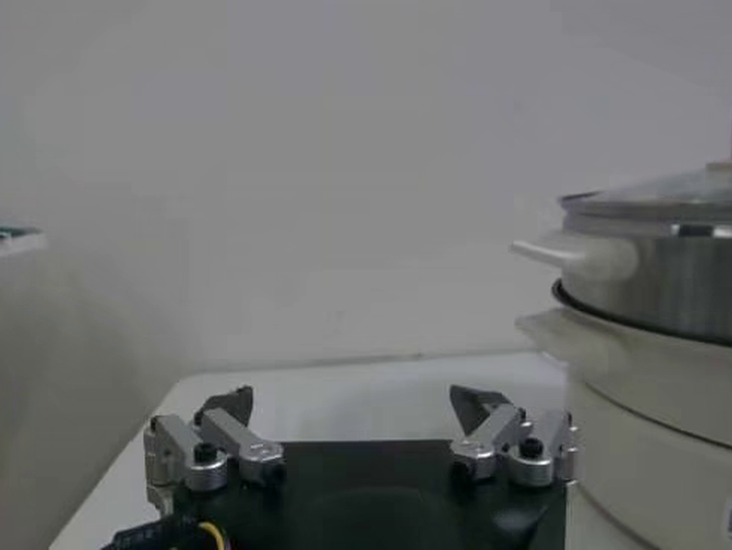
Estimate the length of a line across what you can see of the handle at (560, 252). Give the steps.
Physical span: about 7.9 cm
Endpoints: (511, 246), (637, 263)
Span in the image = sqrt((637 - 511)^2 + (263 - 246)^2) = 127 px
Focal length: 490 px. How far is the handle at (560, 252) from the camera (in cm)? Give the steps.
Distance = focal length * physical span / span in the image = 490 * 7.9 / 127 = 30.5 cm
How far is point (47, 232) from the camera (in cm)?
65.3
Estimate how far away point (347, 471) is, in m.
0.158
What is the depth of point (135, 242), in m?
0.655
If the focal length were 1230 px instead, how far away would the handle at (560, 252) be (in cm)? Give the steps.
Distance = focal length * physical span / span in the image = 1230 * 7.9 / 127 = 76.5 cm
